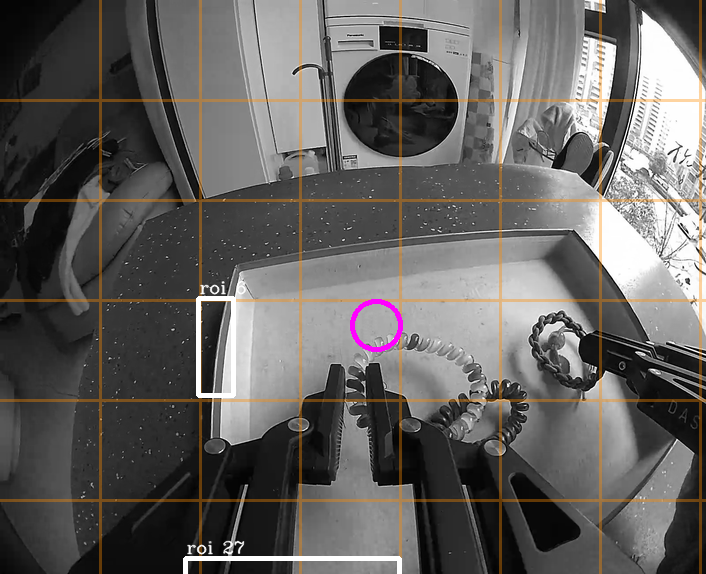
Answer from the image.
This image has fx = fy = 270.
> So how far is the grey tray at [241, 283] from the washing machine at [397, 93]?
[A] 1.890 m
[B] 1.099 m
B
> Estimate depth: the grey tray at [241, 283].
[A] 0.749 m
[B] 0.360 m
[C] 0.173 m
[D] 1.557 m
C
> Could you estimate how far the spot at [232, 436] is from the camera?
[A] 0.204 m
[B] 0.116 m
B
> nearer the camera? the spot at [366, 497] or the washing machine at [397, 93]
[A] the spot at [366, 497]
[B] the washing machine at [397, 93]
A
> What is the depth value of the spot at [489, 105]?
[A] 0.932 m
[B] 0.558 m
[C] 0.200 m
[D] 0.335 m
A
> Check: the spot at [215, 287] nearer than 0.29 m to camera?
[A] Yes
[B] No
A
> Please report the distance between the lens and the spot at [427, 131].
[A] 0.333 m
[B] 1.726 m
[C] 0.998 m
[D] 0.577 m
C
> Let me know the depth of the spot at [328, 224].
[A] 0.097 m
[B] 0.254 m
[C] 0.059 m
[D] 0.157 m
B
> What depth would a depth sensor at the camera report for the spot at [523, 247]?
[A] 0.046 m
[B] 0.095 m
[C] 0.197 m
C
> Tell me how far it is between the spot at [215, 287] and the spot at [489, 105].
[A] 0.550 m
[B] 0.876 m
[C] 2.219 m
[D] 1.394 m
D
